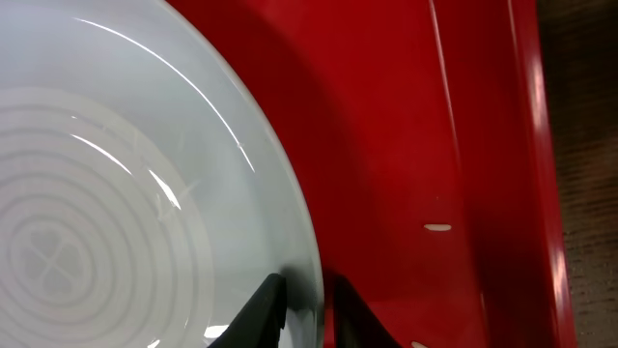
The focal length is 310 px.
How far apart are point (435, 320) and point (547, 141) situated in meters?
0.06

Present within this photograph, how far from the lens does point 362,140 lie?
0.291 ft

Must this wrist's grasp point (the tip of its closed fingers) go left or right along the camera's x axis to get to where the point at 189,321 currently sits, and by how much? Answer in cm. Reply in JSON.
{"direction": "left", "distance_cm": 3.7}

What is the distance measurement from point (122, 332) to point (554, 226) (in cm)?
13.0

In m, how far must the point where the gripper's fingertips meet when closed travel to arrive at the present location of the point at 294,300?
0.005

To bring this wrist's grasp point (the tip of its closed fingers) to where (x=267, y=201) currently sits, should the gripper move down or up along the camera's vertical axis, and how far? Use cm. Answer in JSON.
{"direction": "up", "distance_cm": 2.7}

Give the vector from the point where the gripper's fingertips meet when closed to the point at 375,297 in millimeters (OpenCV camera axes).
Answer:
(22, 3, 2)

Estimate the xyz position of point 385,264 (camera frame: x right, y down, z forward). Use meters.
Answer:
(0.024, 0.027, 0.095)

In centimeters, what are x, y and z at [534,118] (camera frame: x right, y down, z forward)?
(4.9, -1.2, 6.7)

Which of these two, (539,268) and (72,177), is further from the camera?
(72,177)

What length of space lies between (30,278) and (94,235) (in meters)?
0.03

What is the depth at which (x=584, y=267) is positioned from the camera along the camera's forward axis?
90 millimetres

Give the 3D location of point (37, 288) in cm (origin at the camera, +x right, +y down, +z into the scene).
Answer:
(-9.1, 3.9, 10.5)

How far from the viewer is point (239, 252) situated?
0.311ft

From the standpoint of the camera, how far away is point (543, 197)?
70mm

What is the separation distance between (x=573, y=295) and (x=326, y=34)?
0.343 ft

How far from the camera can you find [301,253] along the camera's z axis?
91 millimetres

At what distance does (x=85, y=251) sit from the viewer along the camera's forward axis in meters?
0.10

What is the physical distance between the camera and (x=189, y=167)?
9.2 centimetres

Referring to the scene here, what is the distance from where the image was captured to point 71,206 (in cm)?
9.9

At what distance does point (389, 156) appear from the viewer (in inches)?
3.49

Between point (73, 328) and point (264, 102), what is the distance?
0.329 feet

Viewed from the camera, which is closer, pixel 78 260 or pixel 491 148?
pixel 491 148

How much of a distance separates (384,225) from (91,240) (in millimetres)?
93
